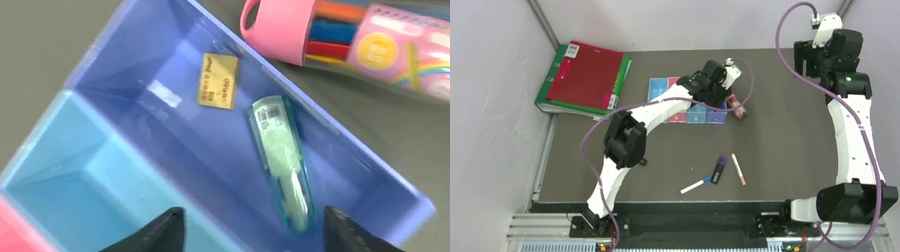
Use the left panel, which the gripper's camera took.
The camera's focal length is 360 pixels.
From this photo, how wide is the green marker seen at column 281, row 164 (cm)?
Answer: Maybe 2.4 cm.
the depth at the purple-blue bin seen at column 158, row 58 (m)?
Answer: The camera is 0.228 m from the purple-blue bin seen at column 158, row 58.
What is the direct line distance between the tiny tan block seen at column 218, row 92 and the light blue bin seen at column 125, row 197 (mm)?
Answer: 102 mm
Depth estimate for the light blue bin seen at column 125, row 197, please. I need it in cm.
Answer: I'd estimate 25.8 cm.
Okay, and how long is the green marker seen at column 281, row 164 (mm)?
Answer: Somewhere around 86 mm.
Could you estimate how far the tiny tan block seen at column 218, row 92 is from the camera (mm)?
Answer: It's 224 mm away.
